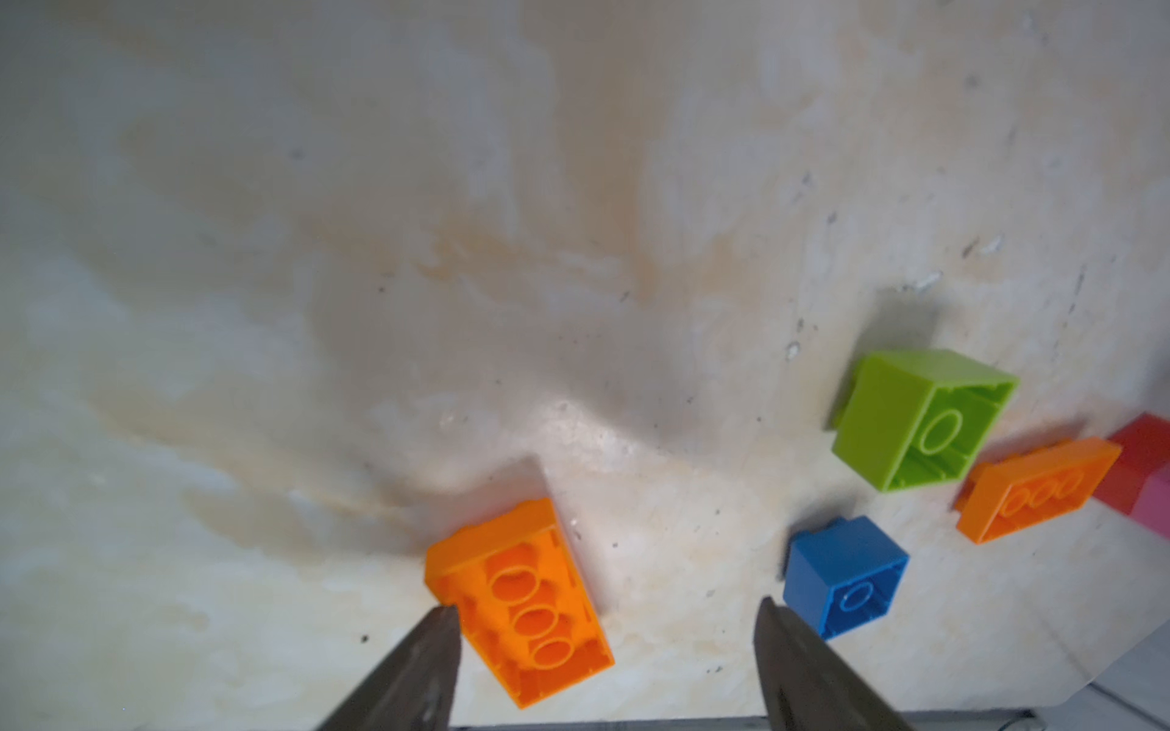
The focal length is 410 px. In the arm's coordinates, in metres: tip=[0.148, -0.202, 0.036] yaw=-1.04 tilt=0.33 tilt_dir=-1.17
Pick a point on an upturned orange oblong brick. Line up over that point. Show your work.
Upturned orange oblong brick: pixel (518, 602)
Going straight down, the gripper lands at: (580, 564)
Gap right in the picture ≈ -0.017 m
Gap up in the picture ≈ -0.003 m
Picture right, in the arm's axes = (cos(yaw), sin(yaw)) = (cos(-1.04), sin(-1.04)) = (0.506, -0.862)
Picture up, in the arm's axes = (-sin(yaw), cos(yaw)) = (0.862, 0.506)
Move = gap right × picture right + gap up × picture up = -0.017 × (0.506, -0.862) + (-0.003) × (0.862, 0.506) = (-0.011, 0.013) m
Goal = tip + move = (0.148, -0.202) + (-0.011, 0.013) = (0.137, -0.189) m
Distance to move = √((-0.011)² + 0.013²) = 0.017 m
Already lined up (within 0.02 m)? 0.017 < 0.02, so yes
